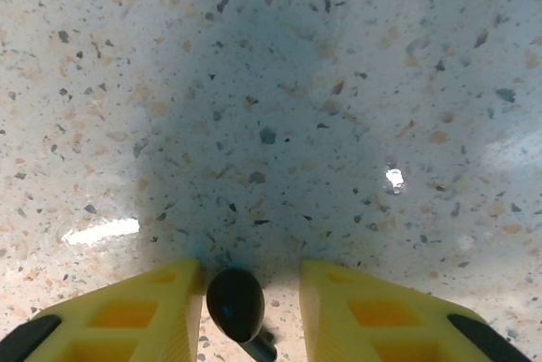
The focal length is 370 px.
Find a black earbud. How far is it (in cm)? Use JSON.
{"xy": [235, 294], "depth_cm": 8.3}
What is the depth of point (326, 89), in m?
0.075
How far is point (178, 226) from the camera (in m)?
0.088
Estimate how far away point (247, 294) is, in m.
0.084
